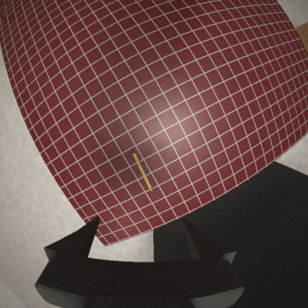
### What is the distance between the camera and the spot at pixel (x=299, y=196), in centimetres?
Approximately 52.8 cm.

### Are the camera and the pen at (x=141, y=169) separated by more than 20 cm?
Yes.

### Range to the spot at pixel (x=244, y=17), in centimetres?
Approximately 28.2 cm.

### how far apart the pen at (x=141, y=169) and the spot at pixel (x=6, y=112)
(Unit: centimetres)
Approximately 139.2 cm.

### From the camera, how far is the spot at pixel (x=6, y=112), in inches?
Approximately 36.4 in.

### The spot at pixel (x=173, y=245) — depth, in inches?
Approximately 29.0 in.

